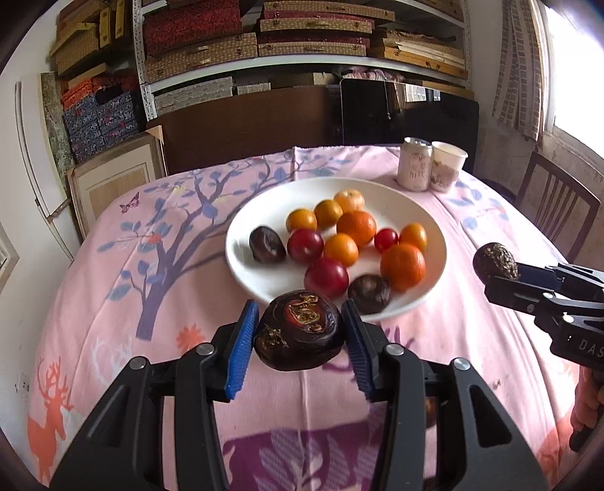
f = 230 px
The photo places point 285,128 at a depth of 99.9 centimetres.
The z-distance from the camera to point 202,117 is 88.7 centimetres.
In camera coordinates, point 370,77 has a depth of 91.6 centimetres.
